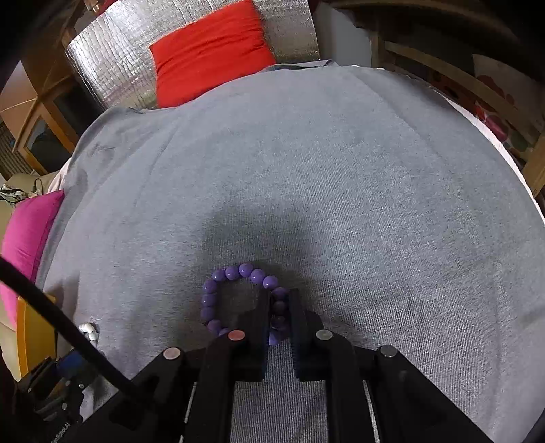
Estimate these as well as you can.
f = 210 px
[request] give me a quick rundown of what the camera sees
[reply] A grey cloth surface fills most of the view, with a purple beaded loop lying on it right at the black gripper fingers. There's a red cushion at the back and a pink one off to the left. Some wooden framing shows in the background.
[request] What's the length of the vector from the grey cloth at (341, 171) to point (318, 173) in cm?
[reply] Best guess: 1.9 cm.
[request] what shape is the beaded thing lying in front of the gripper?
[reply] It's a rounded loop, roughly a ring.
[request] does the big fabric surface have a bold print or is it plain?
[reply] It's plain, with just a fine woven or flecked texture and no bold print.
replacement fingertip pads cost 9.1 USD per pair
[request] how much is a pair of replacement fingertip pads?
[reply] A pair costs 9.1 USD.
